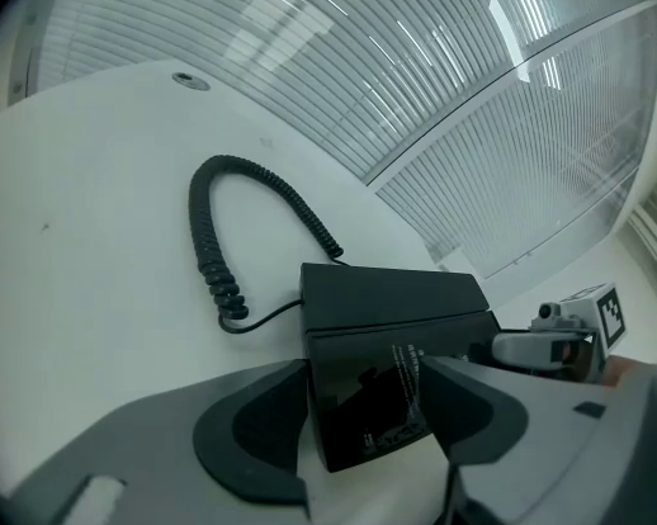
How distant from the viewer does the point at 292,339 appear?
12.8 cm

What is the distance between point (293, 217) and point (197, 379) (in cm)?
16.0

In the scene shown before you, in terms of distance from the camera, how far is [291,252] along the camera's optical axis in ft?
0.548

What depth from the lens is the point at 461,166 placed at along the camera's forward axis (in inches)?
18.30

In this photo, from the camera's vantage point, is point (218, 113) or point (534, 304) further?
point (534, 304)

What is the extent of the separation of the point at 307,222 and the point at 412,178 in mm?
459

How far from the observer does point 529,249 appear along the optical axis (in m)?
0.782

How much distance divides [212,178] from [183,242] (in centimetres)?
5.8

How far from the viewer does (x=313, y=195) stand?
0.251 metres

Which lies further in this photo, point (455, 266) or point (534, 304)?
point (534, 304)

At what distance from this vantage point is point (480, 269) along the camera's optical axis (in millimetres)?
911

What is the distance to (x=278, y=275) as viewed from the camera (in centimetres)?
14.5

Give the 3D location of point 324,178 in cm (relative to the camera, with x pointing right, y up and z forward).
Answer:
(-1.0, 14.3, 31.1)

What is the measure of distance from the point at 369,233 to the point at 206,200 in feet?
0.808

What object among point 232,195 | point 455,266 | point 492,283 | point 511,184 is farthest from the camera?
point 492,283

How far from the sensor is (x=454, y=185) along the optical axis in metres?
0.518

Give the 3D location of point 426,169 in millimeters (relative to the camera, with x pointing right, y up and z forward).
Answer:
(278, 277, 480)

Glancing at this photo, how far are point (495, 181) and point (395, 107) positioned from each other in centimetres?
45.6

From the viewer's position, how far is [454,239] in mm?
715

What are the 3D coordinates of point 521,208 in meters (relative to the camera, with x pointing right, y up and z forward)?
(0.826, 0.247, 0.566)

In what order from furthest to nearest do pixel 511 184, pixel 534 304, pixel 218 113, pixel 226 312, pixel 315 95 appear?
1. pixel 534 304
2. pixel 511 184
3. pixel 315 95
4. pixel 218 113
5. pixel 226 312

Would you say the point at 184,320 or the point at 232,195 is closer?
the point at 184,320

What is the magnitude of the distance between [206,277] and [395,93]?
0.498 metres
